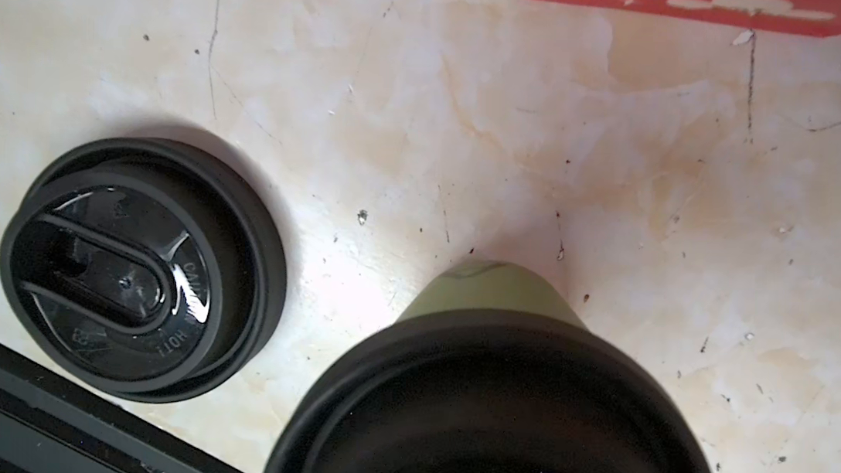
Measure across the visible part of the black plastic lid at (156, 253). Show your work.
True span ≈ 8.5 cm
Opposite edges: (53, 358), (236, 174)
Apparent span = sqrt((236 - 53)^2 + (358 - 174)^2) = 260 px
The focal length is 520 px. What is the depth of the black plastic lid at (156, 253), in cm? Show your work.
Distance = focal length * true span / apparent span = 520 * 8.5 / 260 = 17.0 cm
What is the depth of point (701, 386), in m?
0.208
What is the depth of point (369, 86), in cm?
18.3
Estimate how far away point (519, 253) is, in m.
0.196
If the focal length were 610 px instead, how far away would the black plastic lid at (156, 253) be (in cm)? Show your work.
Distance = focal length * true span / apparent span = 610 * 8.5 / 260 = 19.9 cm
